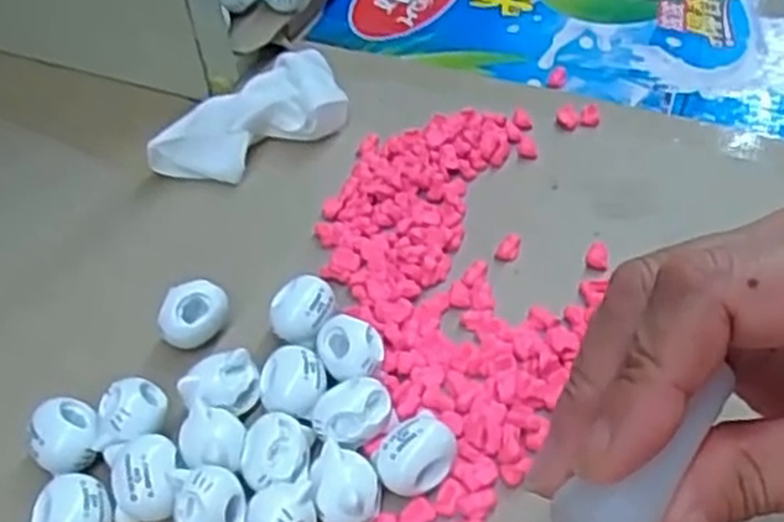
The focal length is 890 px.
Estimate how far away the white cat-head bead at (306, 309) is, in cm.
32.0
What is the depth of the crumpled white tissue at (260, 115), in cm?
39.5
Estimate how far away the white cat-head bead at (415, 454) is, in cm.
27.8
